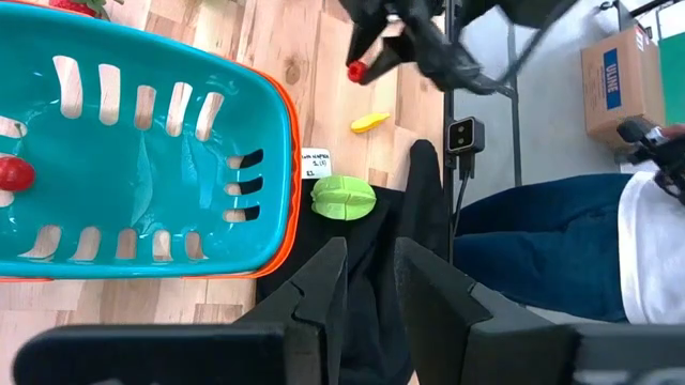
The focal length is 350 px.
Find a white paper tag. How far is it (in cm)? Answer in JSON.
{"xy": [317, 169], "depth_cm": 40.4}
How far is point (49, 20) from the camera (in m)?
0.211
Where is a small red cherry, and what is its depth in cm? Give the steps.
Position in the image: (17, 172)
Edge pixels: (17, 157), (17, 190)
Size in the image = 190 - 157 = 33 px
Real size: about 2.5 cm
Distance from the camera = focal length * real size / size in the image = 350 * 2.5 / 33 = 26.5 cm
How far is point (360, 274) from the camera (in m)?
0.389
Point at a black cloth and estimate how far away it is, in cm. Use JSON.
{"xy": [408, 215], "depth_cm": 42.7}
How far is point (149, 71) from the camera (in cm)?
26.6
